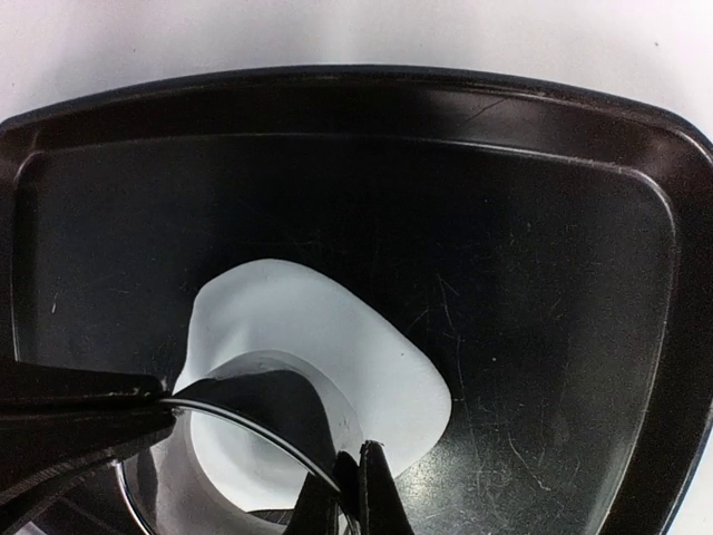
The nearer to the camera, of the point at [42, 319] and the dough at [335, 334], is the dough at [335, 334].
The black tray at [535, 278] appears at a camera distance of 114mm.
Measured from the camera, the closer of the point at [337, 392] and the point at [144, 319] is the point at [337, 392].
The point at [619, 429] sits 108mm from the camera.
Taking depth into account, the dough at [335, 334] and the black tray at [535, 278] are 67mm apart.
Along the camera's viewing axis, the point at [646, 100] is 100mm out.
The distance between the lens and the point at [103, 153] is 144mm.
